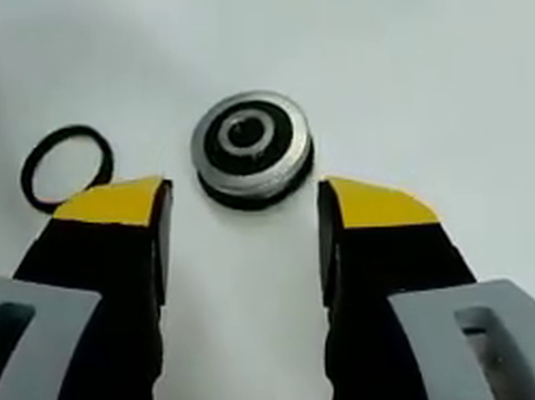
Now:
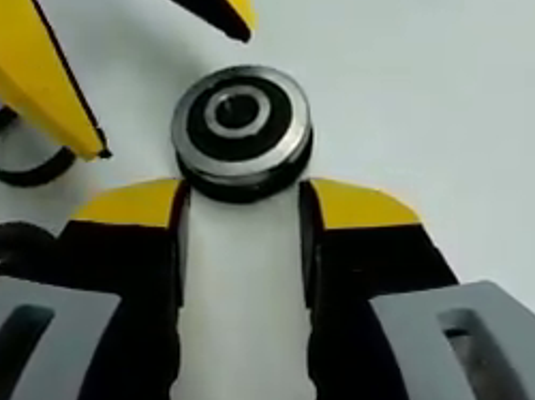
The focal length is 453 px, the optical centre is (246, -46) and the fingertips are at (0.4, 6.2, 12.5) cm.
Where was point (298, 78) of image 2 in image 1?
[295, 95]
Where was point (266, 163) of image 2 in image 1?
[273, 174]
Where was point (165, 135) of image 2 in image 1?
[186, 157]
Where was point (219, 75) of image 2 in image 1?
[229, 102]
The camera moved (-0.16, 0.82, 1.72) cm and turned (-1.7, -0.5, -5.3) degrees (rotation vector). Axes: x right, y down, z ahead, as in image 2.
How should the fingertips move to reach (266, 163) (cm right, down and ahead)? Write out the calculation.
In image 1: (273, 174)
Lens distortion: too large to triangulate
Depth ≈ 11.3 cm
Right of the camera ≈ 0.5 cm
Down from the camera ≈ 5.6 cm
Offset = (right, down, depth) - fingertips = (0.5, 5.6, 11.3) - (0.4, 6.2, 12.5) = (0.1, -0.6, -1.2) cm
Would the fingertips close on that exact spot? yes
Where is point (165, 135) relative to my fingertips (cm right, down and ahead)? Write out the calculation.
In image 1: (186, 157)
Lens distortion: too large to triangulate
Depth ≈ 14.5 cm
Right of the camera ≈ -2.8 cm
Down from the camera ≈ 6.2 cm
Offset = (right, down, depth) - fingertips = (-2.8, 6.2, 14.5) - (0.4, 6.2, 12.5) = (-3.2, 0.0, 2.0) cm
Would the fingertips close on that exact spot? no
